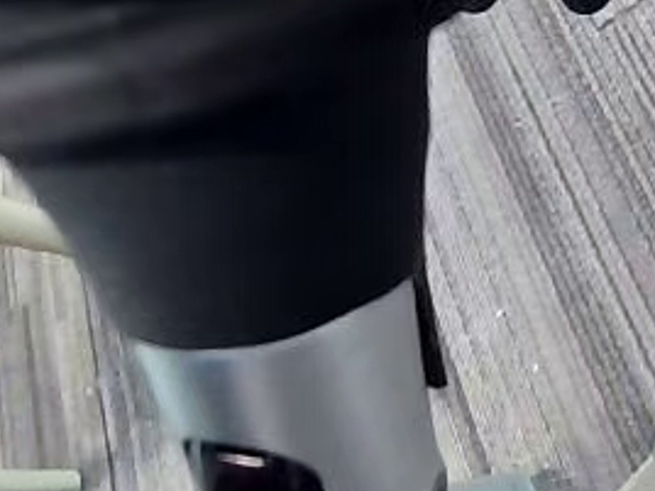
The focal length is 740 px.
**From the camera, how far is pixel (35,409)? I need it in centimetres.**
98.8 centimetres or so.

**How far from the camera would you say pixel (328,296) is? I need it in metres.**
Looks like 0.063 metres.

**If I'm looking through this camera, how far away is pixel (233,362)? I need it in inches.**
Maybe 2.6 inches.

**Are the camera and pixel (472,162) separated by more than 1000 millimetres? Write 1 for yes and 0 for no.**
0

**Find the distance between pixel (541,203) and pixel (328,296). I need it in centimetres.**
Approximately 51.2 centimetres.

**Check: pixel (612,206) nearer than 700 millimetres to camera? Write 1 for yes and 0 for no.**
1

